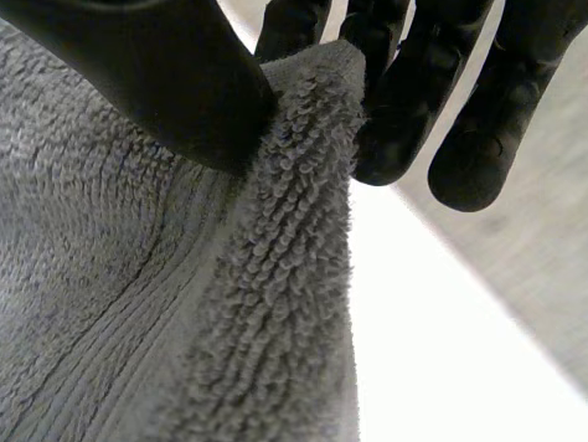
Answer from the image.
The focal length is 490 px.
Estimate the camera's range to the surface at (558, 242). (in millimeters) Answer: I'd estimate 588 mm.
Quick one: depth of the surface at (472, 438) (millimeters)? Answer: Close to 405 mm.
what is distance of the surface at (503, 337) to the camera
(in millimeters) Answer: 586 mm or so.
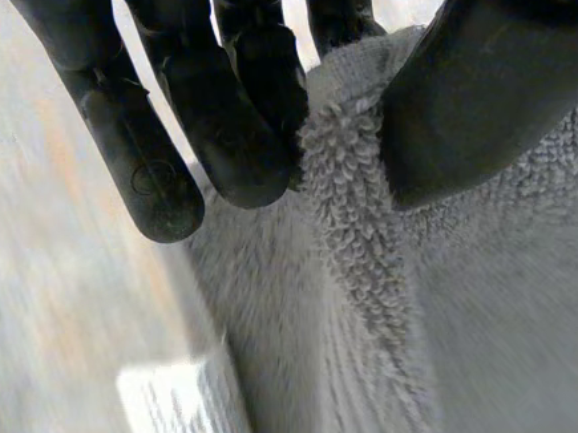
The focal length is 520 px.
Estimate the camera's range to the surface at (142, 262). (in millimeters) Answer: I'd estimate 524 mm.
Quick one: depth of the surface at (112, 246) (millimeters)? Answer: Close to 525 mm.
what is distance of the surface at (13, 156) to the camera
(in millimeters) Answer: 538 mm or so.
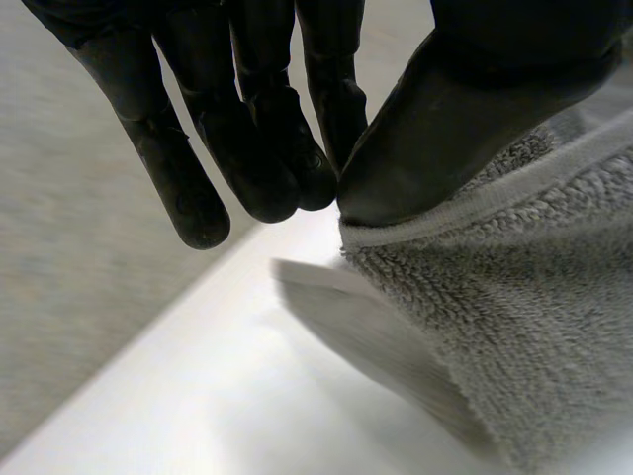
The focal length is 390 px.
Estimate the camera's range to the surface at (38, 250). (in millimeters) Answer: I'd estimate 495 mm.
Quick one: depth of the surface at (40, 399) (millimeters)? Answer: Close to 505 mm.
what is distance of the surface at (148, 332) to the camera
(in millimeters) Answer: 557 mm or so.
